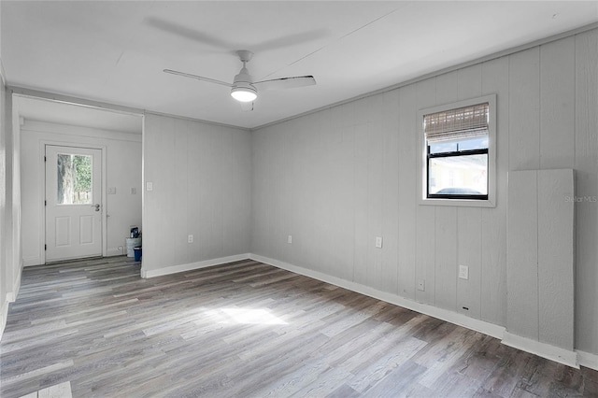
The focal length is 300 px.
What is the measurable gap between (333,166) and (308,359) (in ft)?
8.48

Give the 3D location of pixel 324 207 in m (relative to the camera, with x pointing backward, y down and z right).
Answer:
(-4.42, 0.13, 0.38)

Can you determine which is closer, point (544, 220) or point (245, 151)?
point (544, 220)

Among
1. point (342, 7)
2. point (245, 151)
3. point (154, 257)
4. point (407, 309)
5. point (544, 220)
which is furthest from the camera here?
point (245, 151)

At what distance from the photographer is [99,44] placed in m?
2.51

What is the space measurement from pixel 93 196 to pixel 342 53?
5.57 m

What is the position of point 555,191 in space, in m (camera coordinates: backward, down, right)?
(-2.32, -0.06, 1.96)

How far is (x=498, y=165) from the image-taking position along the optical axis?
2.69 metres

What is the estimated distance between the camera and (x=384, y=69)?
9.91 feet

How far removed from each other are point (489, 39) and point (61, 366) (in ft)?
13.6

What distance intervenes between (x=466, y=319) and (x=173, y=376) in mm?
2603

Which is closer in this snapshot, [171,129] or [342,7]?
[342,7]

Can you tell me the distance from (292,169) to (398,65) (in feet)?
7.91

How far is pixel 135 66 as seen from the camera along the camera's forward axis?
2963 mm

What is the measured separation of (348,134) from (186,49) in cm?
220

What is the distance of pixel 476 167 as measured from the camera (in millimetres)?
2898

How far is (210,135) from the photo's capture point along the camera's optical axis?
525 centimetres

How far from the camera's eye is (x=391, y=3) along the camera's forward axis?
1973 mm

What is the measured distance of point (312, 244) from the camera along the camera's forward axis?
463cm

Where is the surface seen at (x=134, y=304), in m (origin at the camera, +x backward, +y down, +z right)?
(-3.47, 1.21, -1.89)

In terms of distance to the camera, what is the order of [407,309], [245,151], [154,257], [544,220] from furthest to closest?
1. [245,151]
2. [154,257]
3. [407,309]
4. [544,220]

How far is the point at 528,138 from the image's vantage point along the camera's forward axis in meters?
2.53

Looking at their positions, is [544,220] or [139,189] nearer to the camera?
[544,220]
